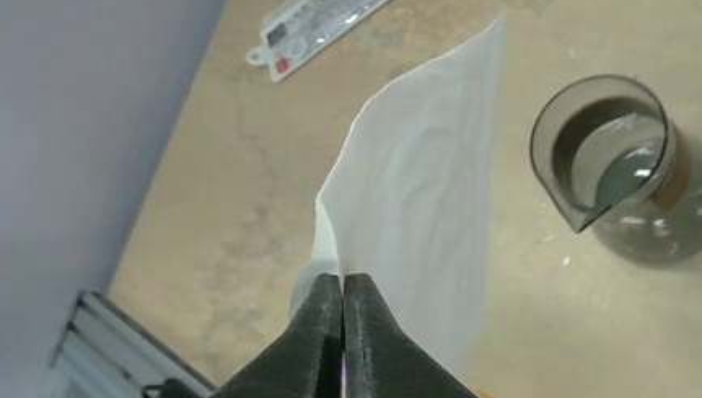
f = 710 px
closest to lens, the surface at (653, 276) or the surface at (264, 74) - The surface at (653, 276).
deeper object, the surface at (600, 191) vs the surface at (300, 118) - The surface at (300, 118).
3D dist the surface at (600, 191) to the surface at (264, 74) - 40.8 cm.
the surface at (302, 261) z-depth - 63.7 cm.
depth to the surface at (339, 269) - 14.4 cm.
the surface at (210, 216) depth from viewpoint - 72.6 cm.
